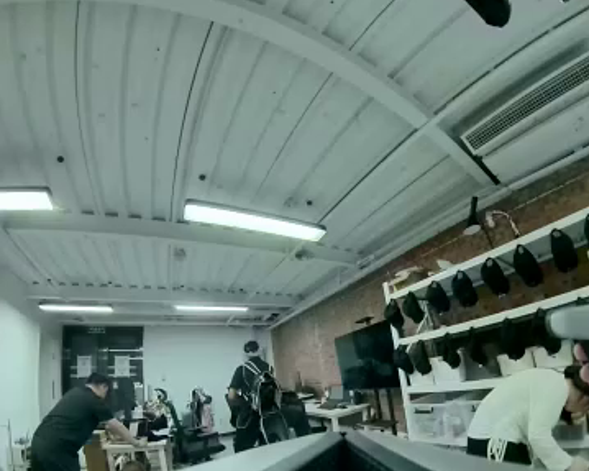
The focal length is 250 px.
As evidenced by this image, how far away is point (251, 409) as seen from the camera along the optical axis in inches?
78.82

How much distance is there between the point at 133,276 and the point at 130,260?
0.548 metres

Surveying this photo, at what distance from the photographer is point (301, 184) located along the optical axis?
2.268m

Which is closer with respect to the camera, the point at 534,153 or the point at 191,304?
the point at 534,153

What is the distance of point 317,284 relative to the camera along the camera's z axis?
4462 millimetres

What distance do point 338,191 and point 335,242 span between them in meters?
0.944

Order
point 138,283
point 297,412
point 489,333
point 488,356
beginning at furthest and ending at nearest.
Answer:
point 138,283 → point 297,412 → point 489,333 → point 488,356

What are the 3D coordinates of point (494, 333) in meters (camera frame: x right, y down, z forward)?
(1.401, 0.614, 1.288)

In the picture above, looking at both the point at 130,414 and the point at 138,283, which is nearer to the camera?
the point at 130,414

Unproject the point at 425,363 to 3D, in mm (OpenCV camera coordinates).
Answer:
(973, 916, 1488)

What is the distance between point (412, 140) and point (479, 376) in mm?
1680

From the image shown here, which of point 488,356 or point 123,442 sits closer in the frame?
point 488,356

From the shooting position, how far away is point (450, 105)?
1.362 meters

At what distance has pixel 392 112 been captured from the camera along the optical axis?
1653 mm

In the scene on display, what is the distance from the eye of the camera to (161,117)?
159.0cm

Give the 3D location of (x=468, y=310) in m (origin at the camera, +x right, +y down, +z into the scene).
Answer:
(1.558, 0.605, 1.808)

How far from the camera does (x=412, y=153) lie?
1.927 metres

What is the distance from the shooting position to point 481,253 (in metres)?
1.884

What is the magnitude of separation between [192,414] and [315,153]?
372.9cm

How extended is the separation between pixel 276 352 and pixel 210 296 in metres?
2.197

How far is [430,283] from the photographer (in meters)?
1.651

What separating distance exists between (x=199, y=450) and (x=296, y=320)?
3030 millimetres

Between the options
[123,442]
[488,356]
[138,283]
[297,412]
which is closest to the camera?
[488,356]
